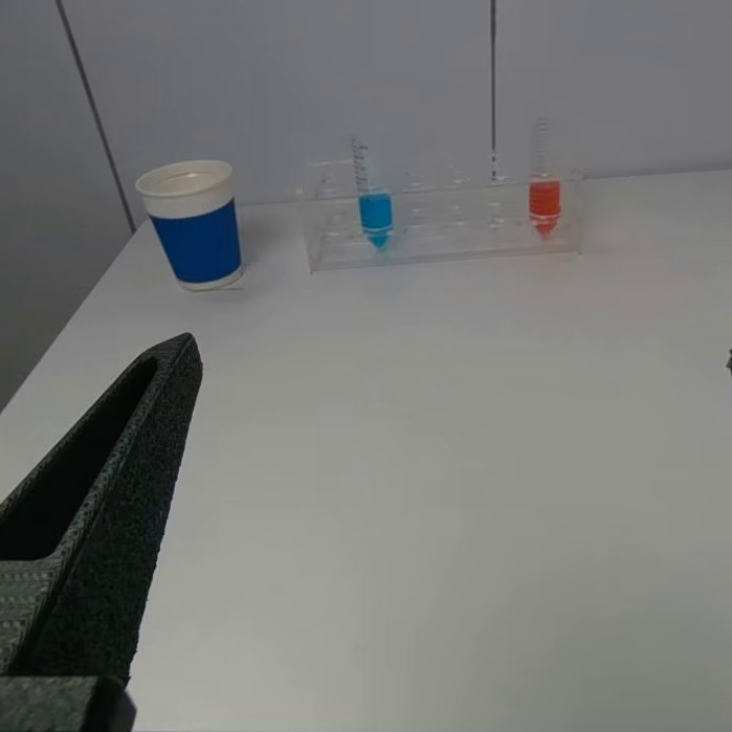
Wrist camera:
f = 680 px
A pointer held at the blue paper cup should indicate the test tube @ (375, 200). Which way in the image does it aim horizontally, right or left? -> Right
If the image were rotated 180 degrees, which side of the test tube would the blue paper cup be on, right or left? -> Right
